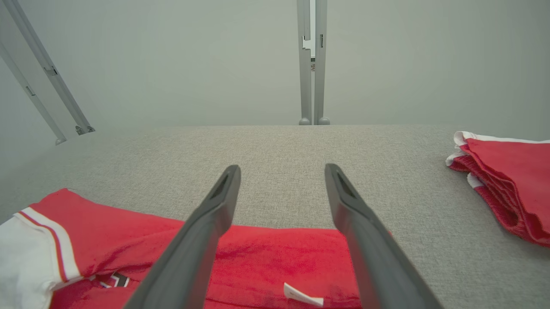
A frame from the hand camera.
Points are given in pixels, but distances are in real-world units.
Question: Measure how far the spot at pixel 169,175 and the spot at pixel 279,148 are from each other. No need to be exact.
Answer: 0.18 meters

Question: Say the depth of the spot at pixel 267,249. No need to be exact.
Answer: 0.19 meters

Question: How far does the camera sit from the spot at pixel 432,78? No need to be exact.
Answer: 0.62 meters

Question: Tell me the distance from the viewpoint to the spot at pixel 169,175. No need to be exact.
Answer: 0.33 meters

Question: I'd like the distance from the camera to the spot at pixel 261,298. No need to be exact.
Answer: 0.16 meters

